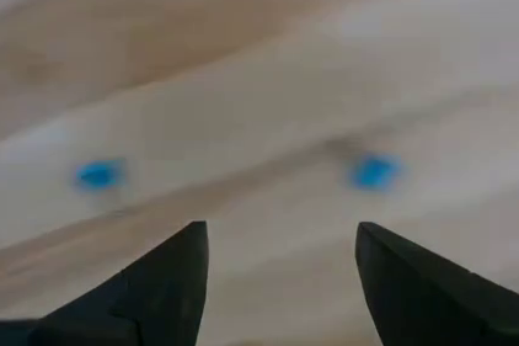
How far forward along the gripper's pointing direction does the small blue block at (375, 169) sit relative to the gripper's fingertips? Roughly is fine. about 0.06 m
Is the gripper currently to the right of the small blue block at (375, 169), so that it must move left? no
